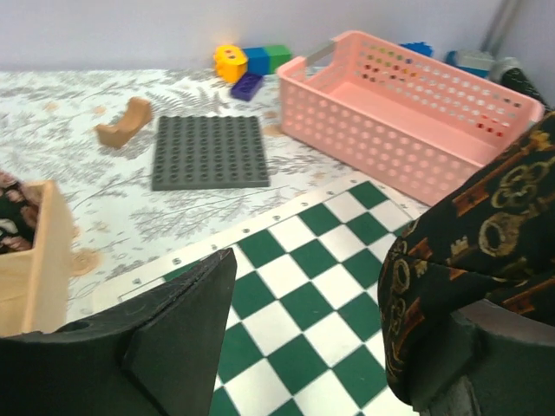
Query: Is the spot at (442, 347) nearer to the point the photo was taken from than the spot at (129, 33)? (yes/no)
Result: Yes
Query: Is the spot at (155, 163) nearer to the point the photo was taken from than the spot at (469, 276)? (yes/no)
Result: No
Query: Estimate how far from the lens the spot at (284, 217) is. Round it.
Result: 40 cm or so.
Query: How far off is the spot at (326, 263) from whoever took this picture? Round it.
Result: Looks like 36 cm.
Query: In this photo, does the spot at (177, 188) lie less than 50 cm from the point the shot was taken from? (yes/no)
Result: Yes
